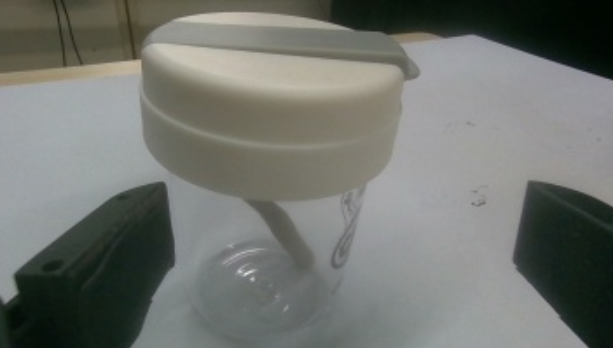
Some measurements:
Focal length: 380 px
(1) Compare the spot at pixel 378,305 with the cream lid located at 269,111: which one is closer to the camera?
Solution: Looks like the cream lid located at 269,111.
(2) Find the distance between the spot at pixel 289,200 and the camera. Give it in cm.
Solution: It's 9.8 cm away.
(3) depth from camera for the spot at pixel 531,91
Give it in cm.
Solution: Its depth is about 45.2 cm.
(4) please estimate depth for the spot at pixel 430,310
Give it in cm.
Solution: It's 18.2 cm away.
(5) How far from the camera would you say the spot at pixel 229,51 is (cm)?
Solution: The depth is 10.4 cm.
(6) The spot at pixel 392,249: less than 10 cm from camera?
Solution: No.
